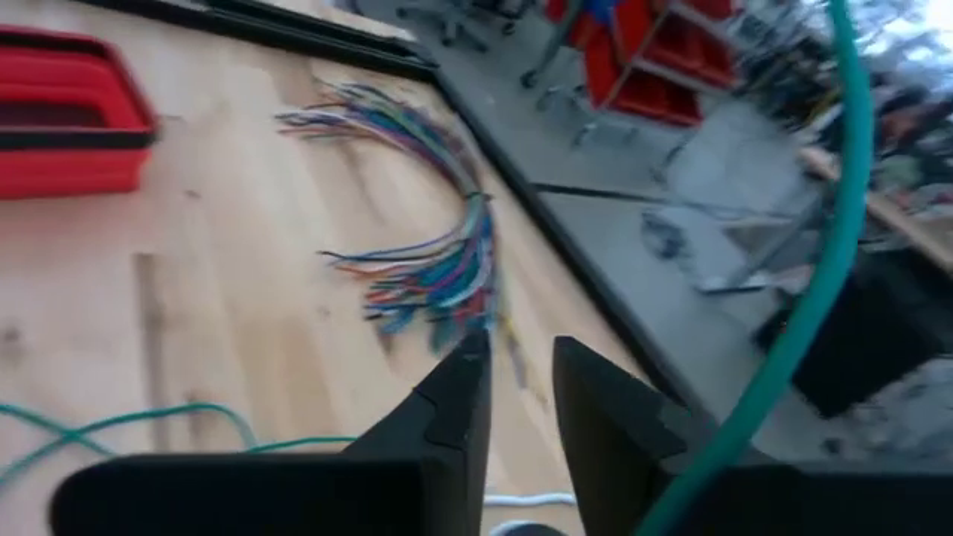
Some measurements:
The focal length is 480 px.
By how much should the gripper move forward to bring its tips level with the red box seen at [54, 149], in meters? Measured along the approach axis, the fingertips are short of the red box seen at [54, 149] by 0.174 m.
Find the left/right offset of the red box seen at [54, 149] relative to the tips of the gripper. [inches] To be in line with the red box seen at [54, 149], the fingertips should slide 9.7 in to the left.
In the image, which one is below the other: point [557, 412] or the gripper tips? Point [557, 412] appears below the gripper tips in the image.
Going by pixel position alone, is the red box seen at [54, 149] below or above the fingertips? The red box seen at [54, 149] appears above the fingertips in the picture.
